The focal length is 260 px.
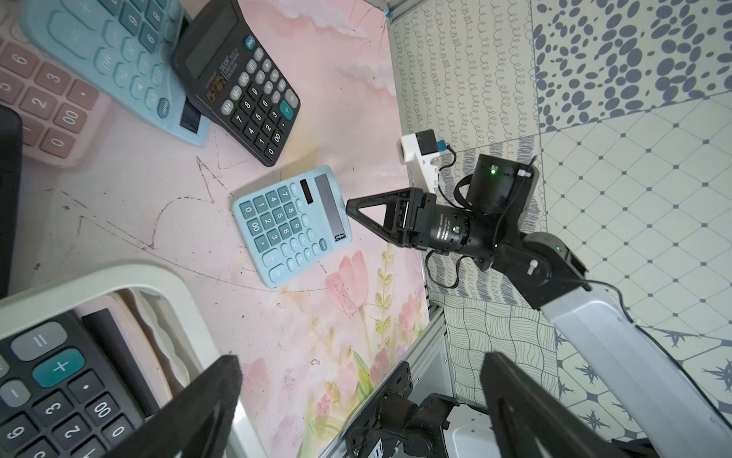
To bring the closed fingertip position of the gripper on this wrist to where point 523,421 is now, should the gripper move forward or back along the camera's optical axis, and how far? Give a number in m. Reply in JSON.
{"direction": "back", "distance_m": 0.018}

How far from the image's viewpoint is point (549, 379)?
59.8cm

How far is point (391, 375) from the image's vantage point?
54.2cm

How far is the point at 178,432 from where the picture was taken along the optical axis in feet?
0.218

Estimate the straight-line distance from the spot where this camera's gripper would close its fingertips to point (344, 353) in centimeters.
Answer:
38.9

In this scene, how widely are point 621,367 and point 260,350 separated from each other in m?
0.407

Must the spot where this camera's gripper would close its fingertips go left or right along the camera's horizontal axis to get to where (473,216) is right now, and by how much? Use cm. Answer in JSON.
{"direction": "right", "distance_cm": 14.3}

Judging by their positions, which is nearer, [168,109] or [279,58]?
[168,109]

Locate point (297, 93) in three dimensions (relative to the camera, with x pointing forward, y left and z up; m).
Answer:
(0.391, 0.096, 0.184)

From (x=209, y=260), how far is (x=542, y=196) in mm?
598

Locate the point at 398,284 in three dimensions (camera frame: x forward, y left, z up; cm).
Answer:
(57.5, -8.3, -12.9)

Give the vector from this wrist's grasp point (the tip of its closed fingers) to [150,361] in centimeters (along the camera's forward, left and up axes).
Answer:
(12.1, 17.7, -5.9)

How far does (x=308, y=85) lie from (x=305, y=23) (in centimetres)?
9.3

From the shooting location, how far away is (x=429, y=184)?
0.337 meters

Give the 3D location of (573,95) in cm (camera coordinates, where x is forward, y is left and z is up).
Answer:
(45.8, -38.0, 21.3)

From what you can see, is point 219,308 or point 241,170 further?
point 241,170

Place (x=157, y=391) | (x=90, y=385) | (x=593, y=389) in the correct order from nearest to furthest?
(x=90, y=385) < (x=157, y=391) < (x=593, y=389)

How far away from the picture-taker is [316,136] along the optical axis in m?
0.416

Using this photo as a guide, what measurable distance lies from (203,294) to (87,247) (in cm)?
10.5

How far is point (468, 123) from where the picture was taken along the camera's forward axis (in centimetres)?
58.3

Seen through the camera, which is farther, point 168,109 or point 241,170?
point 241,170

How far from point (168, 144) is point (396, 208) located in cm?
25.3

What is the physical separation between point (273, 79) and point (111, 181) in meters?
0.205

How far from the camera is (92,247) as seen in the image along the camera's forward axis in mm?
225

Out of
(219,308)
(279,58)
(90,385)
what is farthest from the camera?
(279,58)

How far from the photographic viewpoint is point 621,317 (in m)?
0.266

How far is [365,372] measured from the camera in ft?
1.591
